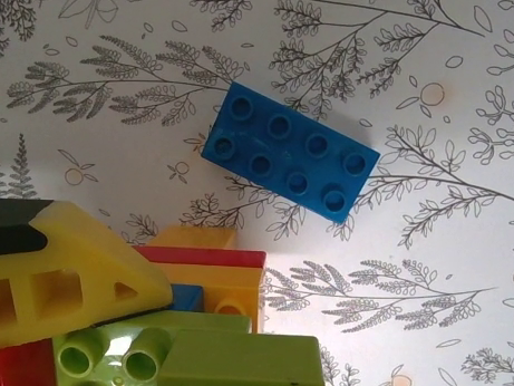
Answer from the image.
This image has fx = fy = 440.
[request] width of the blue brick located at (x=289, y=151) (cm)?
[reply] My estimate is 3.1 centimeters.
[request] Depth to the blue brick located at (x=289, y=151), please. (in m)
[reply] It's roughly 0.169 meters from the lens.
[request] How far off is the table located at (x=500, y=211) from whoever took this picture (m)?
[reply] Around 0.184 meters.
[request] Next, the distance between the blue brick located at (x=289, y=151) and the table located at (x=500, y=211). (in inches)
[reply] Somewhere around 3.8 inches.
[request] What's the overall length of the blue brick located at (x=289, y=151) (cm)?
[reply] 6.3 centimeters end to end.
